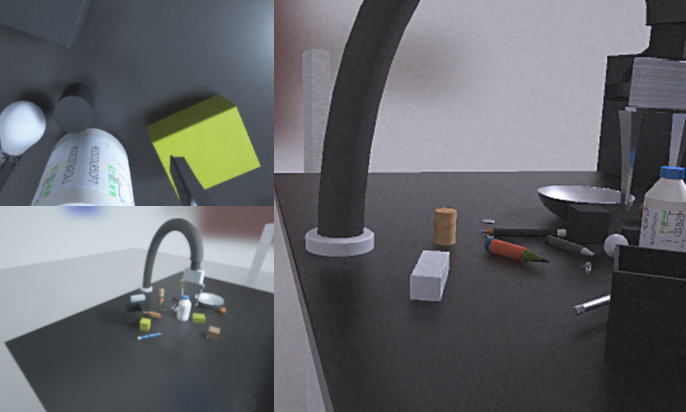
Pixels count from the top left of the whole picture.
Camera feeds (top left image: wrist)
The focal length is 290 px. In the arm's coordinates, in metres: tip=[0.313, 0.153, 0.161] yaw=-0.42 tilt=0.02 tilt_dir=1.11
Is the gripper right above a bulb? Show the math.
Bulb: pixel (19, 130)
Where the gripper would land: (95, 113)
Offset right in the image ~ -0.049 m
Offset up in the image ~ 0.000 m
Image right, in the arm's axes = (cos(yaw), sin(yaw)) = (cos(-0.42), sin(-0.42)) = (0.913, -0.408)
Image up, in the arm's axes = (-sin(yaw), cos(yaw)) = (0.408, 0.913)
Move = offset right * image right + offset up * image up = -0.049 * (0.913, -0.408) + 0.000 * (0.408, 0.913) = (-0.045, 0.020) m
Target = tip + move = (0.313, 0.153) + (-0.045, 0.020) = (0.268, 0.173) m
Distance to move = sqrt((-0.045)**2 + 0.020**2) = 0.049 m
Lined up (within 0.02 m)? 0.049 >= 0.02, so no
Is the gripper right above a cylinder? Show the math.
Cylinder: pixel (74, 108)
Where the gripper would land: (95, 113)
Offset right in the image ~ -0.011 m
Offset up in the image ~ 0.016 m
Image right, in the arm's axes = (cos(yaw), sin(yaw)) = (cos(-0.42), sin(-0.42)) = (0.913, -0.408)
Image up, in the arm's axes = (-sin(yaw), cos(yaw)) = (0.408, 0.913)
Move = offset right * image right + offset up * image up = -0.011 * (0.913, -0.408) + 0.016 * (0.408, 0.913) = (-0.004, 0.019) m
Target = tip + move = (0.313, 0.153) + (-0.004, 0.019) = (0.309, 0.172) m
Distance to move = sqrt((-0.004)**2 + 0.019**2) = 0.019 m
Lined up (within 0.02 m)? 0.019 < 0.02, so yes
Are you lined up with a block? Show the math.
Block: pixel (205, 141)
Where the gripper would land: (95, 113)
Offset right in the image ~ 0.075 m
Offset up in the image ~ -0.010 m
Image right, in the arm's axes = (cos(yaw), sin(yaw)) = (cos(-0.42), sin(-0.42)) = (0.913, -0.408)
Image up, in the arm's axes = (-sin(yaw), cos(yaw)) = (0.408, 0.913)
Move = offset right * image right + offset up * image up = 0.075 * (0.913, -0.408) + (-0.010) * (0.408, 0.913) = (0.064, -0.040) m
Target = tip + move = (0.313, 0.153) + (0.064, -0.040) = (0.377, 0.113) m
Distance to move = sqrt(0.064**2 + (-0.040)**2) = 0.075 m
Lined up (within 0.02 m)? 0.075 >= 0.02, so no
